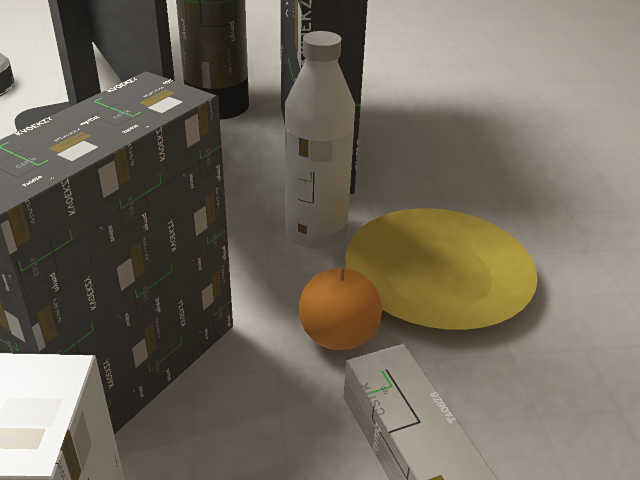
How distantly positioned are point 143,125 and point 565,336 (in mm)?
364

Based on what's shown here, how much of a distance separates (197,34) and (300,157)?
266 mm

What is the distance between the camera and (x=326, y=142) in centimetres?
57.9

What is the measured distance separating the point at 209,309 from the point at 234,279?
88 mm

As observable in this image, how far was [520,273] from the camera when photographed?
1.981ft

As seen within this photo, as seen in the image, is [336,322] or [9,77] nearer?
[336,322]

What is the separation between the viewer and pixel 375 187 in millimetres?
728

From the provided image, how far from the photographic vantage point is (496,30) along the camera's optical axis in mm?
1088

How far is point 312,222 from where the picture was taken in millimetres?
627

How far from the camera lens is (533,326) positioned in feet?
1.875

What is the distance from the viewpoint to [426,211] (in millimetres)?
669

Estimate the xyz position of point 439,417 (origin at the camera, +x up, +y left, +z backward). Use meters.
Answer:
(-0.112, -0.075, -0.447)

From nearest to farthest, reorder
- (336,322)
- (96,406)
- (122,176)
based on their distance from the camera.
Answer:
(96,406) < (122,176) < (336,322)

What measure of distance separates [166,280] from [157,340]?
45mm

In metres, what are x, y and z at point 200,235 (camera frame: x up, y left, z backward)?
(0.003, 0.081, -0.478)

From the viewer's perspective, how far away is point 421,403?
0.455m

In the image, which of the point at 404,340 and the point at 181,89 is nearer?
the point at 181,89
